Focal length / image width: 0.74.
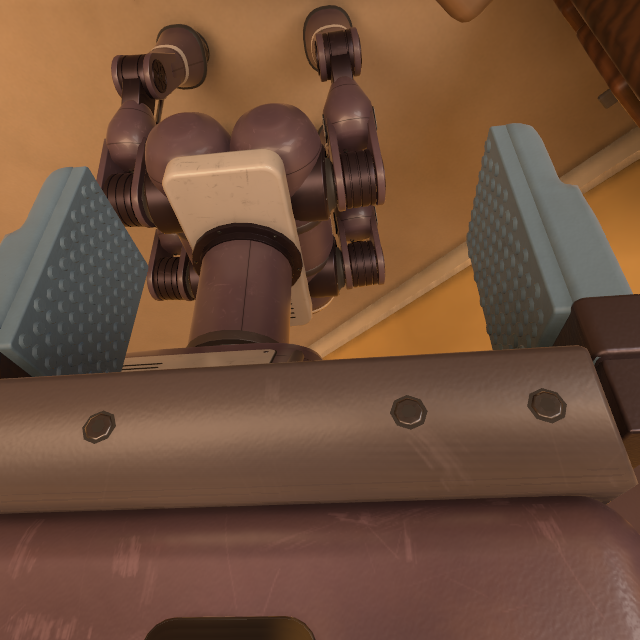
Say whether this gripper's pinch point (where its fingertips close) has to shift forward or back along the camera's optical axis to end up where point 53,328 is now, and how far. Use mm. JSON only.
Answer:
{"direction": "back", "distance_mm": 28}

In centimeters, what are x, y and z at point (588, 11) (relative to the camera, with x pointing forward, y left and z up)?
(73.3, -41.2, 47.3)

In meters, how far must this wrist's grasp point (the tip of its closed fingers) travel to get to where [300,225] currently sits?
0.734

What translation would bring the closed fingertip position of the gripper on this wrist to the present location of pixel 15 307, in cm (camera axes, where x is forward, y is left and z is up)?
(-3.6, 5.1, -2.8)

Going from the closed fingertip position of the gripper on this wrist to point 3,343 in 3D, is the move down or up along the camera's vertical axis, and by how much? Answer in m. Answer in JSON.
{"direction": "down", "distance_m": 0.035}

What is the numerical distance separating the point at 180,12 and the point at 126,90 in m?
0.340

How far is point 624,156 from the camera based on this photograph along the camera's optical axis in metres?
1.310

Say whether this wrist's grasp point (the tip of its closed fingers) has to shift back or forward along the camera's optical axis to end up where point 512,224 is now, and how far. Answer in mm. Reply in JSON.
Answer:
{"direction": "back", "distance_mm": 33}

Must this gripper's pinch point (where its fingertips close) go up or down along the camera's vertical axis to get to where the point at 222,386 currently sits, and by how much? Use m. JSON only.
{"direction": "down", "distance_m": 0.040}

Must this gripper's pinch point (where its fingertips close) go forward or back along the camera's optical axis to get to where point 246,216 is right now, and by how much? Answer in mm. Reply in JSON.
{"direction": "forward", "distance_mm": 648}

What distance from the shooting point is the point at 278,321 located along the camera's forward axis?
73.7 centimetres

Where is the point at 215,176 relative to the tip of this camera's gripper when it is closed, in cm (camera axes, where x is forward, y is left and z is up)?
(58.2, 14.8, 18.3)

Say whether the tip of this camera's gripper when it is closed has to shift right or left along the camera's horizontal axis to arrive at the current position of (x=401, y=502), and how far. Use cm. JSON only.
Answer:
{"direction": "right", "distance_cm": 1.7}

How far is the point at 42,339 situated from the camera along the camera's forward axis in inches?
3.77

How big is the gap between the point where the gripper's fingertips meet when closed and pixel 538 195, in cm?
6.1

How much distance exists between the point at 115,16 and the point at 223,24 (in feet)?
0.790

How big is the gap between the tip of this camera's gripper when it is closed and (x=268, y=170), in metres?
0.610

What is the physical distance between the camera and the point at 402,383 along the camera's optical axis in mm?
66

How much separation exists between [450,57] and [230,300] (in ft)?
2.865

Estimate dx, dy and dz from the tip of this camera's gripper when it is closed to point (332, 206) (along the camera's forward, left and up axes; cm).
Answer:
(70.1, -2.9, 16.6)
